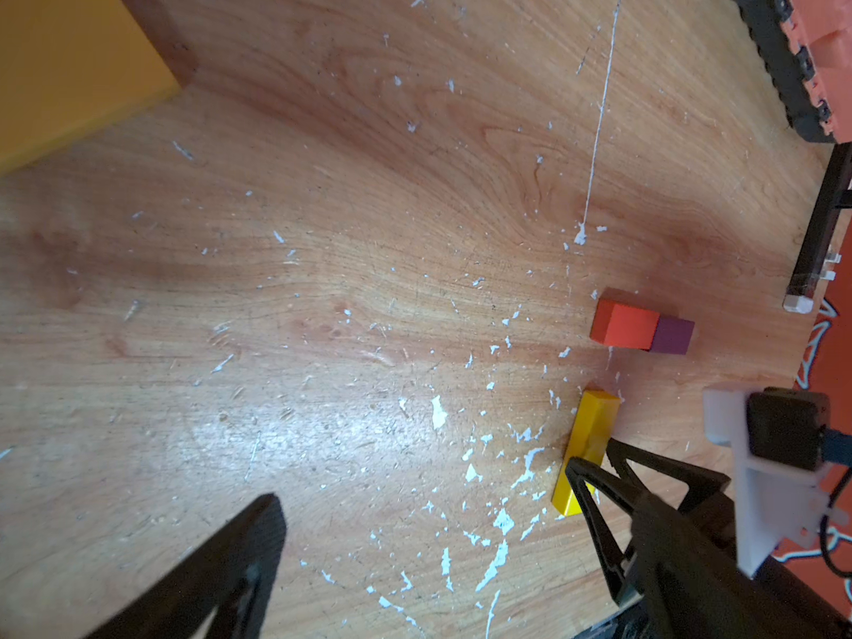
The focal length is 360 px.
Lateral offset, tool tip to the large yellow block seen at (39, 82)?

Left by 11.1 centimetres

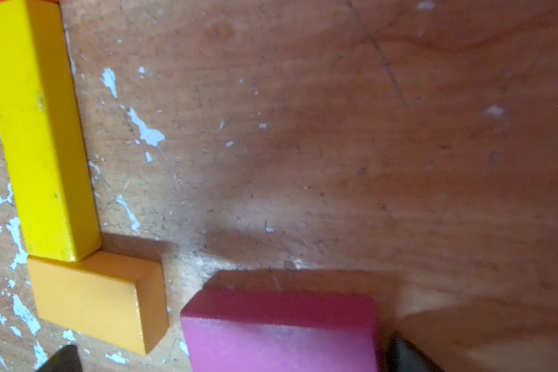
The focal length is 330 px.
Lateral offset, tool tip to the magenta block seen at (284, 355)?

Right by 1.4 centimetres

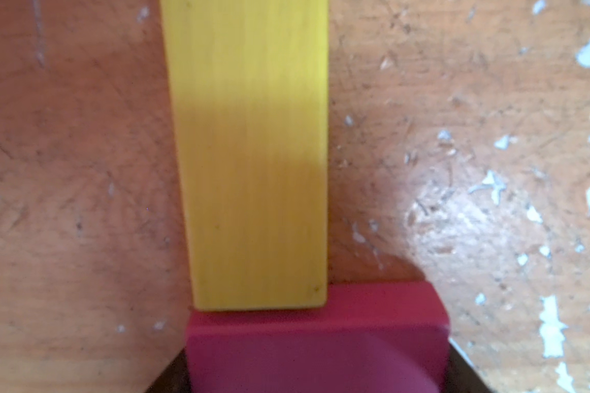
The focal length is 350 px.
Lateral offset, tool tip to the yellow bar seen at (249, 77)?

Left by 1.2 centimetres

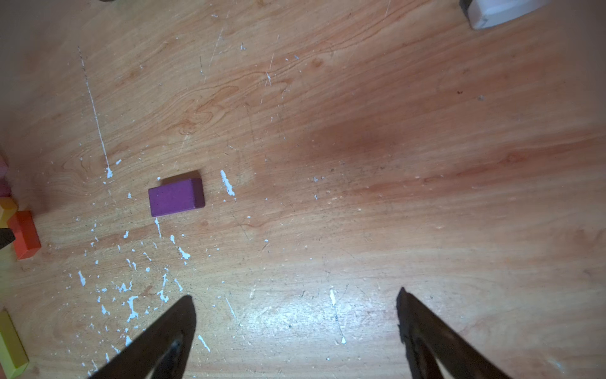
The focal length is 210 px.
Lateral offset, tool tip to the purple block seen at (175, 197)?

Left by 12.5 centimetres

